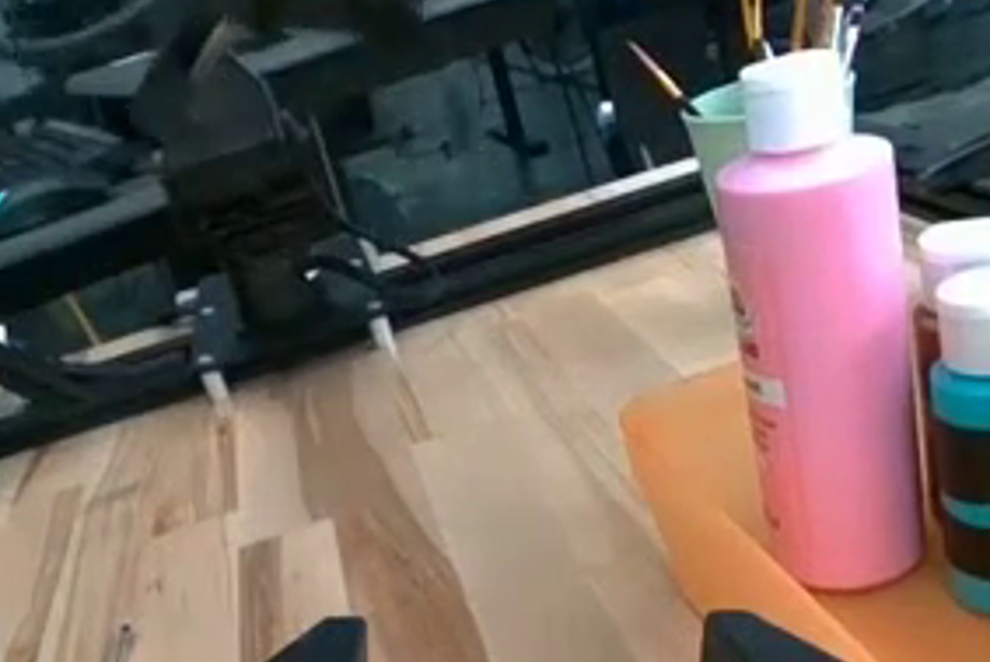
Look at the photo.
**Question:** Would turning the camera to the left make the tall pink bottle at column 809, row 194 drift toward the edge of the frame? Format: JSON
**Answer:** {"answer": "yes"}

**Question:** To keep the tall pink bottle at column 809, row 194 in the shot while discarding one half, right or left, which half goes? Format: JSON
**Answer:** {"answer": "left"}

